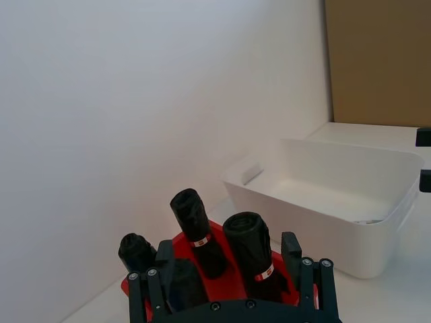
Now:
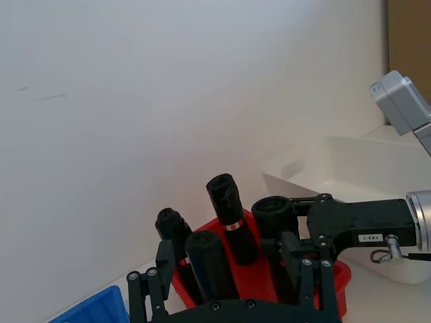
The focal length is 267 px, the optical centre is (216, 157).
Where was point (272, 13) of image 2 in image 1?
[222, 17]
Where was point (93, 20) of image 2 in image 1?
[22, 24]
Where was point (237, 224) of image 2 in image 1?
[205, 239]
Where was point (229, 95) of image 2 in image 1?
[184, 103]
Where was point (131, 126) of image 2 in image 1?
[79, 144]
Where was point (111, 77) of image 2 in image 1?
[51, 90]
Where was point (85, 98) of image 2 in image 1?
[20, 116]
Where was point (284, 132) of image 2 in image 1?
[240, 135]
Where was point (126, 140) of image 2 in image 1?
[75, 160]
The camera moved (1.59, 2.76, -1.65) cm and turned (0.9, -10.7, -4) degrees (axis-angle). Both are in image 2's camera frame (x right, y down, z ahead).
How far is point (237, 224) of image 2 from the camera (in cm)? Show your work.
In image 1: (205, 239)
Lens distortion: small
Without the rotation = (205, 239) rotated by (-0.9, 10.7, 4) degrees = (249, 245)
Disparity in y = 245 − 224 = 21 px
Pixels from centre = 245 − 157 = 88 px
Depth = (focal length × move down − pixels from centre × move ahead) ÷ disparity = (267 × 2.76 − 88 × (-1.65)) ÷ 21 = (736.92 − (-145.2)) ÷ 21 = 882.12 ÷ 21 = 42.0 cm
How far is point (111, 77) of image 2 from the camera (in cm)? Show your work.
In image 1: (51, 90)
Lens distortion: small
Without the rotation = (51, 90) rotated by (-0.9, 10.7, 4) degrees = (118, 91)
Disparity in y = 91 − 77 = 14 px
Pixels from centre = 91 − 157 = -66 px
Depth = (focal length × move down − pixels from centre × move ahead) ÷ disparity = (267 × 2.76 − (-66) × (-1.65)) ÷ 14 = (736.92 − 108.9) ÷ 14 = 628.02 ÷ 14 = 44.9 cm
